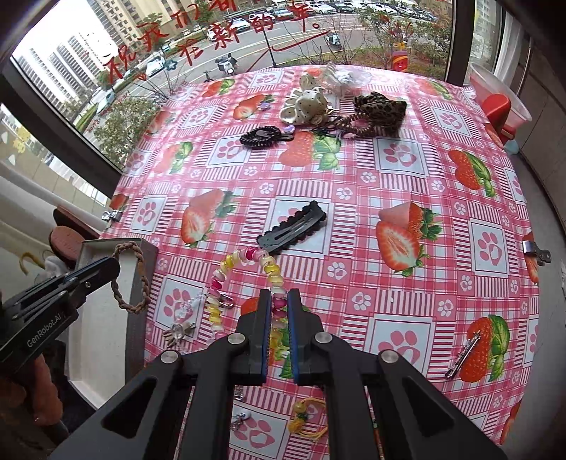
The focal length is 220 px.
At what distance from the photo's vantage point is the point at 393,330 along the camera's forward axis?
18.0cm

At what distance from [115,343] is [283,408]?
26.8 centimetres

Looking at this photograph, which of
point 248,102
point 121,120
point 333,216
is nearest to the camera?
point 333,216

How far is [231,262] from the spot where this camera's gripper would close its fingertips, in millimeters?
43

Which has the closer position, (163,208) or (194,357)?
(194,357)

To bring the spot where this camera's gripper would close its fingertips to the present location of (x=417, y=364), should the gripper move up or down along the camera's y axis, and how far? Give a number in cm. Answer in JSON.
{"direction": "down", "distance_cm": 8.8}

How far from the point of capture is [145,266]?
25.8 cm

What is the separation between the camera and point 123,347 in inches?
9.28

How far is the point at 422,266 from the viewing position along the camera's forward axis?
7.68 inches

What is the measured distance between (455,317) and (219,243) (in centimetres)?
28.9

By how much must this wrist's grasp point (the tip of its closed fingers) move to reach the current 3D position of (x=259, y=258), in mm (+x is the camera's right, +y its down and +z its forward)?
(-12, -26, 6)

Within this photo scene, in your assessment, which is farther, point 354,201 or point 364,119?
point 364,119

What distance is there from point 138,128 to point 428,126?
4.868m

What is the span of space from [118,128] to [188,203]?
492.3 cm

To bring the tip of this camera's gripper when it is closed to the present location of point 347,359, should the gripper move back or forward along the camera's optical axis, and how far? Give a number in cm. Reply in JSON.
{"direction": "back", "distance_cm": 6.7}

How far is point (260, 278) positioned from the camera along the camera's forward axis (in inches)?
9.23

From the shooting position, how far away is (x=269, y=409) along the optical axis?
178mm

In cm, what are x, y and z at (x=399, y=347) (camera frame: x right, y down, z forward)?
(12.1, 10.5, 17.2)

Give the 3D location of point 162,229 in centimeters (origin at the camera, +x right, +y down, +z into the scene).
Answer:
(-17.5, -1.8, 29.8)

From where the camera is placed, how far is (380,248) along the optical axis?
0.705 ft

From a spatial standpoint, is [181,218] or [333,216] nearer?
[333,216]

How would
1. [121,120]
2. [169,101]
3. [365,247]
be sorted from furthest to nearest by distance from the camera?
1. [121,120]
2. [169,101]
3. [365,247]

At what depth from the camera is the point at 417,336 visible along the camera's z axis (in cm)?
17.1

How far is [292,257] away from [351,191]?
0.108 metres

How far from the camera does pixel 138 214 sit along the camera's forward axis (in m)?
0.330

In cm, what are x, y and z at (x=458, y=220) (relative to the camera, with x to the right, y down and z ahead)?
(22.4, -2.5, 19.8)

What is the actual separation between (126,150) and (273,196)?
437.2 centimetres
